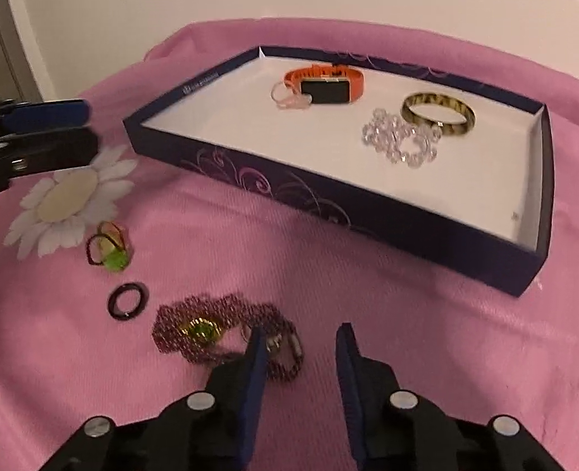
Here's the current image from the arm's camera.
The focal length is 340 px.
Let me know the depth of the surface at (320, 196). 173 mm, roughly.
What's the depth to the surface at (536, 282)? Roughly 140 mm.
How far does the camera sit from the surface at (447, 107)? It's about 263 mm away.
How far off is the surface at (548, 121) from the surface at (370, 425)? Around 251 mm, point to point.
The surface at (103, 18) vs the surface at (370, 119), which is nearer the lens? It's the surface at (370, 119).
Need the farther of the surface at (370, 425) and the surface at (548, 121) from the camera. The surface at (548, 121) lies farther out.
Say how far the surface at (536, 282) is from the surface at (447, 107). Straight line: 184 mm.
